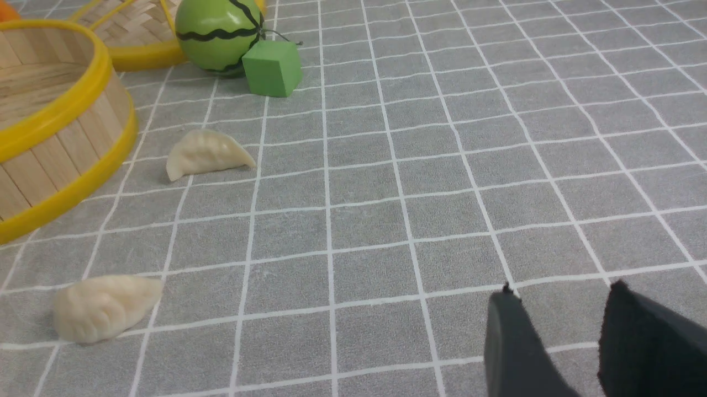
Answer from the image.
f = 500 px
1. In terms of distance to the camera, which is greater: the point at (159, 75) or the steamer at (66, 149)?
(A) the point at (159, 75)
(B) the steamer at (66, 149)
(A) the point at (159, 75)
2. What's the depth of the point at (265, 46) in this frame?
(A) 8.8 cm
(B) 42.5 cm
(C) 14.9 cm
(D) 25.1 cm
(B) 42.5 cm
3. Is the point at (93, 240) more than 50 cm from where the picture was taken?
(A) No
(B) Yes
(A) No
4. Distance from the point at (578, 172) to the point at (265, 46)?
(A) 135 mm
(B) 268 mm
(B) 268 mm
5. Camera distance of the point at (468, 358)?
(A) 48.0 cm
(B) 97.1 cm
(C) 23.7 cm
(C) 23.7 cm
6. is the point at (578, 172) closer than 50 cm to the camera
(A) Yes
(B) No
(A) Yes
